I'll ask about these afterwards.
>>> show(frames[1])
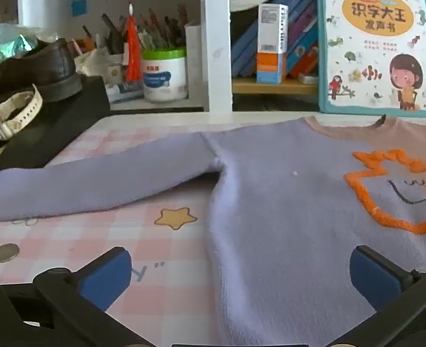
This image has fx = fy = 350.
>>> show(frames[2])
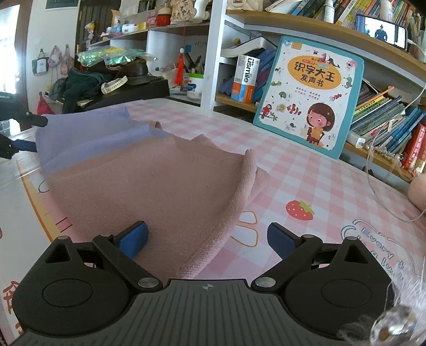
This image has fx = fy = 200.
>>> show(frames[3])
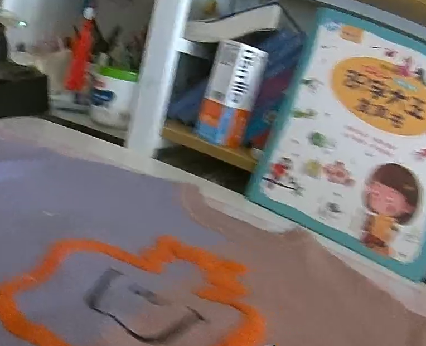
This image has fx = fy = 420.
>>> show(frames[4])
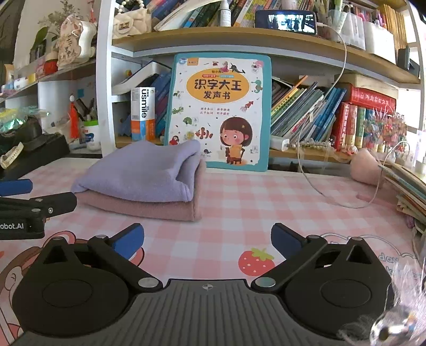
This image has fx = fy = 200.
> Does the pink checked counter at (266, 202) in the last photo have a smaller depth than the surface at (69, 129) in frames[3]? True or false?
True.
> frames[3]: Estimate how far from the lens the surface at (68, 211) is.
321 millimeters.
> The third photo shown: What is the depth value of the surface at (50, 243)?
267 millimeters.
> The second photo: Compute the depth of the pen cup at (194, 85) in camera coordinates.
669 millimeters.
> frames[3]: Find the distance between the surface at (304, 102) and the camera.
522 millimeters.
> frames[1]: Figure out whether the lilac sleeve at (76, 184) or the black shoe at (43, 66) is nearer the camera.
The lilac sleeve.
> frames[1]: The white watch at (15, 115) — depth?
470 millimeters.
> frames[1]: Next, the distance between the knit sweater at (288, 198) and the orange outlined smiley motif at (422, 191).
135 millimeters.
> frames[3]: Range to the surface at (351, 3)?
575 millimeters.
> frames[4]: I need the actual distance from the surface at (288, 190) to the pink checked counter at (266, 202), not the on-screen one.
71 millimeters.
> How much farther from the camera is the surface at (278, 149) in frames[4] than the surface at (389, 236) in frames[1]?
211 millimeters.
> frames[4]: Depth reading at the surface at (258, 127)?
425 millimeters.
